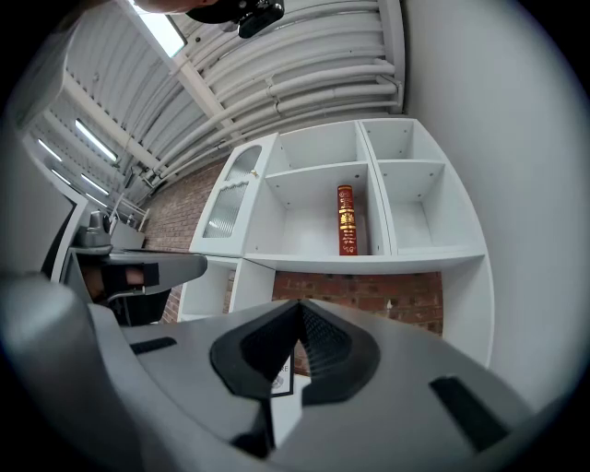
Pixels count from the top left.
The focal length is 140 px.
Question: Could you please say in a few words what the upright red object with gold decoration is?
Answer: A thick book

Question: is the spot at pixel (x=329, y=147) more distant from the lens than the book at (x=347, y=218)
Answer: Yes

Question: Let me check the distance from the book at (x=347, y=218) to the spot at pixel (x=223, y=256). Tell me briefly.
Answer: 415 mm or so.

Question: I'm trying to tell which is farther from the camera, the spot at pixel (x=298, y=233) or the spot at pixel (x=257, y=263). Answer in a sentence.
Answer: The spot at pixel (x=298, y=233) sits farther back.

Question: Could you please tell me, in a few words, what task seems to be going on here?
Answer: Handling items at a shelf

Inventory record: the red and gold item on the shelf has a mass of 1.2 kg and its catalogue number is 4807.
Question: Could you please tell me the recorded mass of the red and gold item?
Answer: The recorded mass of the red and gold item is 1.2 kg.

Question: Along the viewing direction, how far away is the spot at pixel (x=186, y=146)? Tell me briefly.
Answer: About 1379 mm from the camera.

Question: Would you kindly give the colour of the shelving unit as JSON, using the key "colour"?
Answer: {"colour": "white"}

